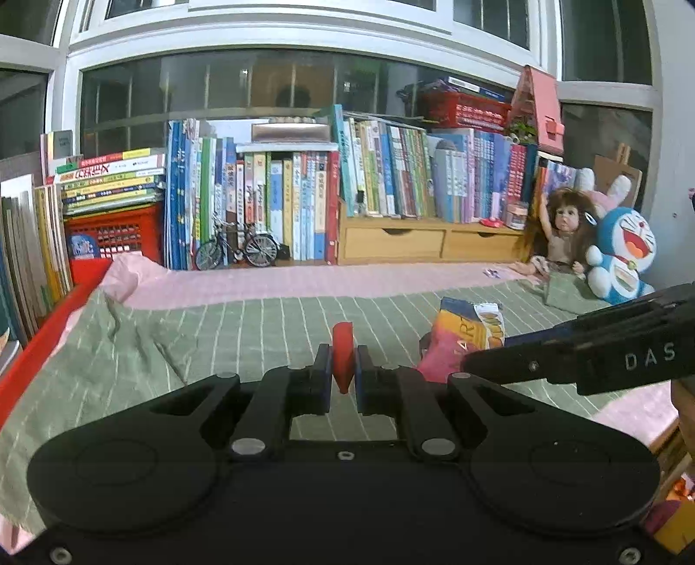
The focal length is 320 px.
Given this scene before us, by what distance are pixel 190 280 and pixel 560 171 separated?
2.993 feet

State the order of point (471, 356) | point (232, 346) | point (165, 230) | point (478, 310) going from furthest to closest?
point (165, 230)
point (232, 346)
point (478, 310)
point (471, 356)

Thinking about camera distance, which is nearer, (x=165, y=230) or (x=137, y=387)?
(x=137, y=387)

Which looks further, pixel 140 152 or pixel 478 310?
pixel 140 152

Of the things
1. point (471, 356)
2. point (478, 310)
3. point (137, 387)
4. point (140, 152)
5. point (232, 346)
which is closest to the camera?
point (471, 356)

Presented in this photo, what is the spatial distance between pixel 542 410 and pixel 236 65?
0.951 m

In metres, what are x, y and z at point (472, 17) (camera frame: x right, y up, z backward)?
(0.421, 0.849, -0.759)

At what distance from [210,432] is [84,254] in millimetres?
668

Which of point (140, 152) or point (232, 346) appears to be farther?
point (140, 152)

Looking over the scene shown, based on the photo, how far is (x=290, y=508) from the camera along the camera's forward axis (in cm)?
4.2

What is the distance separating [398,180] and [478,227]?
0.745ft

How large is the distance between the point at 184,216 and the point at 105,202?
0.170 metres

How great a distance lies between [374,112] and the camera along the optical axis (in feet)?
2.822

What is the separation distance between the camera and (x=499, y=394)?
0.265ft

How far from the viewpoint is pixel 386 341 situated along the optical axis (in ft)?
1.394

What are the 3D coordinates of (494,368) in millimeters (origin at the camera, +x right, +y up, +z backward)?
(70, -44, -138)

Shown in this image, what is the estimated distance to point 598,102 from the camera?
629mm

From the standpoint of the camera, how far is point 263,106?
786 millimetres

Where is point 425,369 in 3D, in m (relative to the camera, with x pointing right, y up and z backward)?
(0.041, -0.049, -0.159)

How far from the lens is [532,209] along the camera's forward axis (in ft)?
2.407

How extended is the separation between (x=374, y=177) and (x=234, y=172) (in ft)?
0.996

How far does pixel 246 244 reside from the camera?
63.6cm

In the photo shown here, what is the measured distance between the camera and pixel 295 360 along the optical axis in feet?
1.225
